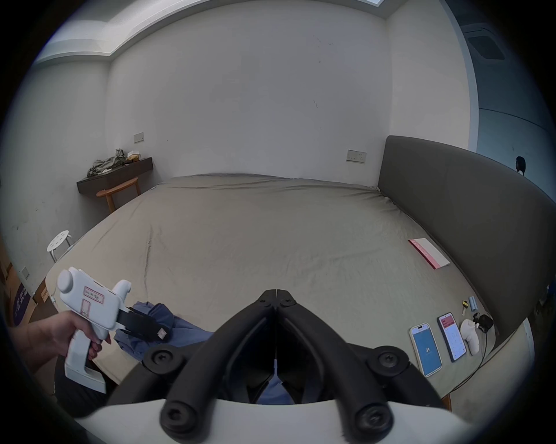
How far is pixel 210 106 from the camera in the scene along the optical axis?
109.4cm

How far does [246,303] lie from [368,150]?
145.0 centimetres

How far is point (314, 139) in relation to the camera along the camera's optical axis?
3.953 feet

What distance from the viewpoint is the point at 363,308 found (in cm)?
36.3

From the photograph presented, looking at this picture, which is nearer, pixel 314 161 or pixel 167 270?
pixel 167 270

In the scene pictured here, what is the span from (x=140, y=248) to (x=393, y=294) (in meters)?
0.928

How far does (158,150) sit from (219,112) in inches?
30.22

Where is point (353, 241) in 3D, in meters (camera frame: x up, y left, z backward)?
(-0.077, -0.308, -0.623)

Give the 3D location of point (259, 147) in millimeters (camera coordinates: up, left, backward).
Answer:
(619, 154, -1271)

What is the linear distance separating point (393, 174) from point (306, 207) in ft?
2.652

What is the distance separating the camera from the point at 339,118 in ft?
3.593

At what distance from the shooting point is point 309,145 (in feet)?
4.047

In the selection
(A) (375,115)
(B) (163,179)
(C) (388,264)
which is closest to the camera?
(C) (388,264)

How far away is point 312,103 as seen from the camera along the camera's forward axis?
3.474 feet

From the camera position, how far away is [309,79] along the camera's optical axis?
951 millimetres

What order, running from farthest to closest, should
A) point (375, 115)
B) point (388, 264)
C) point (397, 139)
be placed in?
point (375, 115) → point (397, 139) → point (388, 264)

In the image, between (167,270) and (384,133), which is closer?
(167,270)

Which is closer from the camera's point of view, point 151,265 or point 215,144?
point 151,265

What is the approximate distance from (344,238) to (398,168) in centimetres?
83.5

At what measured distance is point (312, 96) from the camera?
3.365ft

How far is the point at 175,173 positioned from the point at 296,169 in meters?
1.194

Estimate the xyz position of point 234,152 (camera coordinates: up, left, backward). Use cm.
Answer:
(60.2, 37.0, -129.7)

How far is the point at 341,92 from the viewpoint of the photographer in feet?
3.211
